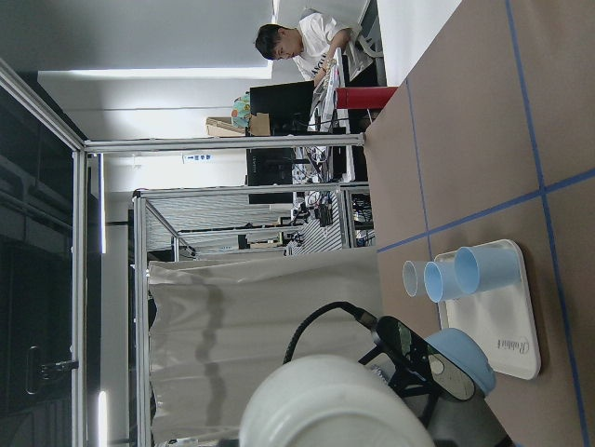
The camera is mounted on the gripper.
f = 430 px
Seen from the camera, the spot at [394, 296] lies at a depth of 1.3 m.
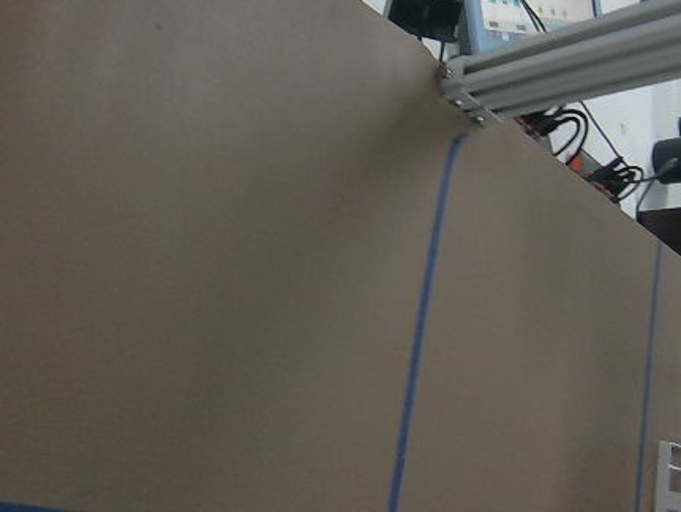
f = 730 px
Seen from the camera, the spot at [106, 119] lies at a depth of 0.4 m.
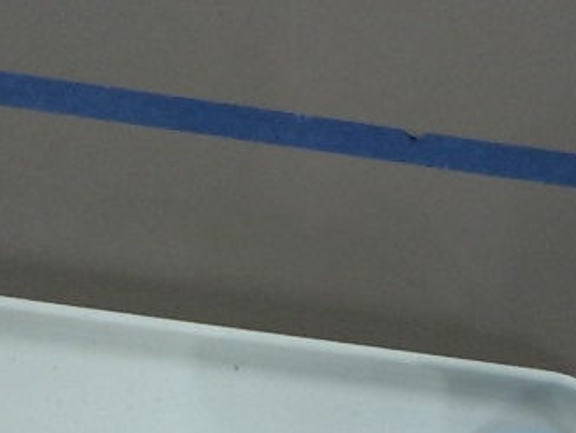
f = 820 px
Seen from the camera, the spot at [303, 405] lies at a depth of 0.2 m.
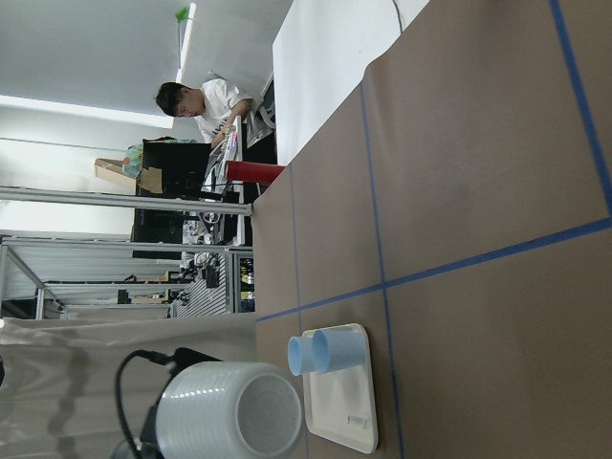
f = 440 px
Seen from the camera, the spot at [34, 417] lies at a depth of 1.7 m.
